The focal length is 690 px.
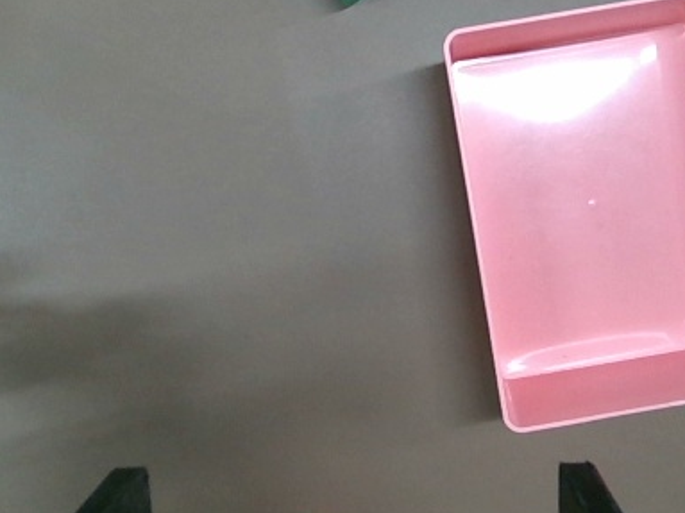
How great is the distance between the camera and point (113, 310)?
2.185ft

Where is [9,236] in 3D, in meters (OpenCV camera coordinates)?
(-0.305, -0.019, 0.663)

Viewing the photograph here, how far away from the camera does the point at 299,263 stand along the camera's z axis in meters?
0.645

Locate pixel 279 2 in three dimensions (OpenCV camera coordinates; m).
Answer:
(-0.055, -0.226, 0.610)

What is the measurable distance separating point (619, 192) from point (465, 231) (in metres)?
0.145

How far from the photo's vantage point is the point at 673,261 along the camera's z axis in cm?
61.6

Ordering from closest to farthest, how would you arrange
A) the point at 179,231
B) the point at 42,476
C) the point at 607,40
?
the point at 607,40 < the point at 179,231 < the point at 42,476

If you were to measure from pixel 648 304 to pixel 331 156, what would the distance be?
0.324m

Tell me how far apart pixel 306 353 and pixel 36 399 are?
261mm

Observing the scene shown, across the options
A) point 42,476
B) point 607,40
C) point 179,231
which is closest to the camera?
point 607,40

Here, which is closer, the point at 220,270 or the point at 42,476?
the point at 220,270

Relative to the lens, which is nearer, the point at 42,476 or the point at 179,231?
the point at 179,231

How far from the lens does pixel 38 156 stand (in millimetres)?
649

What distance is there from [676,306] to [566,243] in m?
0.121

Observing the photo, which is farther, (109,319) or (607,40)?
(109,319)

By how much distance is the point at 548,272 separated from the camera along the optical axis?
62.7cm

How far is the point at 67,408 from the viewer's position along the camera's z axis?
0.684 meters

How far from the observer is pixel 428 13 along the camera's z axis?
0.601 metres

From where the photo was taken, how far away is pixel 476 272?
633mm

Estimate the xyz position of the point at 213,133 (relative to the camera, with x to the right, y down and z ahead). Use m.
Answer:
(-0.115, -0.112, 0.633)

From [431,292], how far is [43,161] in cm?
37.4

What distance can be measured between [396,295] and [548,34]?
0.266m

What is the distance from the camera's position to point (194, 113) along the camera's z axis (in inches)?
24.87
